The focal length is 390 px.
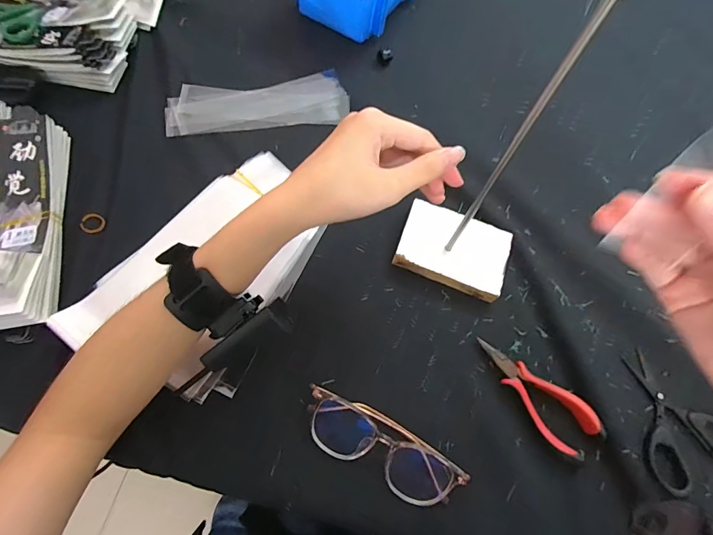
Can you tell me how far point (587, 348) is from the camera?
14.84 inches

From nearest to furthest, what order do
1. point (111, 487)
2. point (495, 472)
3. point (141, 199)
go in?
point (495, 472) → point (141, 199) → point (111, 487)

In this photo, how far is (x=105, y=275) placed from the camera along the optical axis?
0.338 m

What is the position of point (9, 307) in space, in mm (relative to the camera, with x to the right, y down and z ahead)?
(-277, 32, 290)

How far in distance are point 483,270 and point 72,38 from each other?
19.32 inches

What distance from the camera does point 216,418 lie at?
32.7 cm

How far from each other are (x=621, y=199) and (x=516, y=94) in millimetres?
341

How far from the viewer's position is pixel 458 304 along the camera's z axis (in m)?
0.380

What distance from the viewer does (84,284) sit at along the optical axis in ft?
1.086

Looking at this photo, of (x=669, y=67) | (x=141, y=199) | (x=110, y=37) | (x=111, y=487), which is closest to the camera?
(x=141, y=199)

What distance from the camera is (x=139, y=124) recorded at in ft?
1.304

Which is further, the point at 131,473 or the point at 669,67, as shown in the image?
the point at 131,473

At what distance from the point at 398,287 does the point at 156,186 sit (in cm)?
25.5

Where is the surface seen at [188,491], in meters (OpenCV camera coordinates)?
(-0.441, 0.584, 0.994)

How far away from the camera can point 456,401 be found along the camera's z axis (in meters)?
0.348

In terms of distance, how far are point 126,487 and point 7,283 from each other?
842 millimetres

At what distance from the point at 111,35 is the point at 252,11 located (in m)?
0.175

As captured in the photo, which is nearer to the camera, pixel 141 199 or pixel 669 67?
pixel 141 199

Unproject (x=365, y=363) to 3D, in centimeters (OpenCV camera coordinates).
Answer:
(0.6, 8.5, 35.1)

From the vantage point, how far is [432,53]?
49.6cm

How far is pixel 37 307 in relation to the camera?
1.015 feet

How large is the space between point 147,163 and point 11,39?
210 mm
